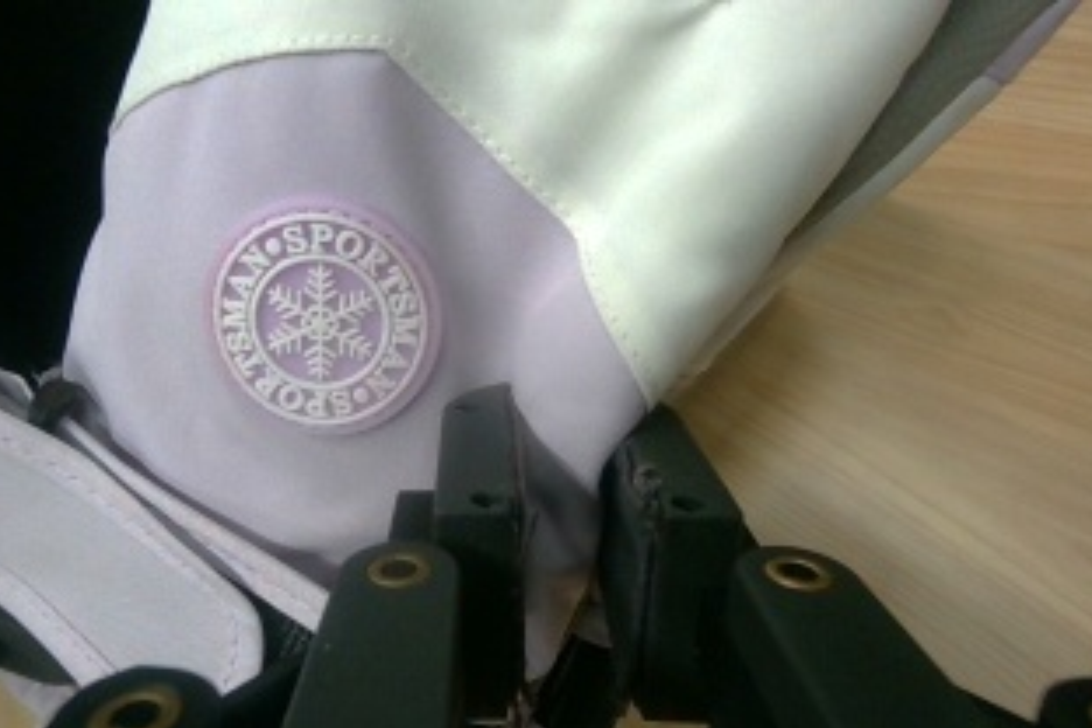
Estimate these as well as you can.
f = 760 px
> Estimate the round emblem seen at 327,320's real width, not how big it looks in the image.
about 1.1 in
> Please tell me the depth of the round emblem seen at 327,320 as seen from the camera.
about 3.8 in
